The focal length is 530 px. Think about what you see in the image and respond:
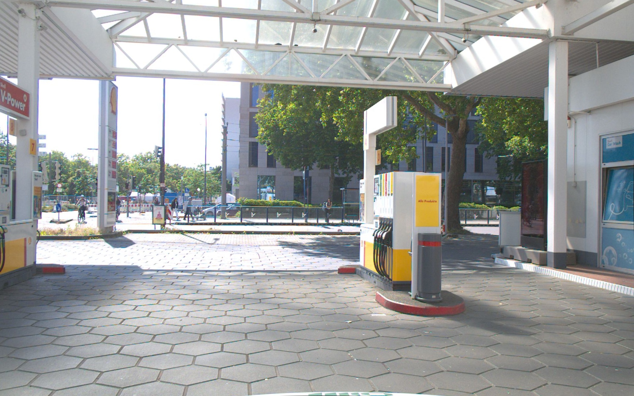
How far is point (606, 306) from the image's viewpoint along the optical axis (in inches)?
313

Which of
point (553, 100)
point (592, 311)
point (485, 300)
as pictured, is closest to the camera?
point (592, 311)

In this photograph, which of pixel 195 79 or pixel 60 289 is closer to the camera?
pixel 60 289

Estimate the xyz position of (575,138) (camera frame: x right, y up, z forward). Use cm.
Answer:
(600, 126, 1261)

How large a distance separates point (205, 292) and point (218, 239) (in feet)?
40.7

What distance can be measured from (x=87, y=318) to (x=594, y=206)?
34.5 ft

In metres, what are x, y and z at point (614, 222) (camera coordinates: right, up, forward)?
(6.20, -0.56, 11.31)

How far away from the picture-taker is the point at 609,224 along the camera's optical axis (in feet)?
37.7

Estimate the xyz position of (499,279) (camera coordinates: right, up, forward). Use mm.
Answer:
(3577, -1633, 10772)

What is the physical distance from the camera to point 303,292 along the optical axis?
888cm

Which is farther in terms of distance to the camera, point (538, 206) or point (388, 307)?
point (538, 206)

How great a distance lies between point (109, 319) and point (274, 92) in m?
21.4

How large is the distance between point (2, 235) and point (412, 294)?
6259 millimetres

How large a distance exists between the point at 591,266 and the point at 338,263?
5.75 metres

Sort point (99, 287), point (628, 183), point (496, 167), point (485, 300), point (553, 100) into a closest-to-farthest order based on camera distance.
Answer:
point (485, 300), point (99, 287), point (628, 183), point (553, 100), point (496, 167)

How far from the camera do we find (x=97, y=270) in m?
11.3

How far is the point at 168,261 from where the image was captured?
13.1 metres

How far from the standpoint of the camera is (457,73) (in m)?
16.7

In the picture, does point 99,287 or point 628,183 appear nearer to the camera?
point 99,287

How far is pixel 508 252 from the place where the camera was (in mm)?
13724

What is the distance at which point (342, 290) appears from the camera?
9096 mm

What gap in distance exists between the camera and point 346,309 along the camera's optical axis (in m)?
7.43

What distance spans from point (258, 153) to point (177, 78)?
190 ft
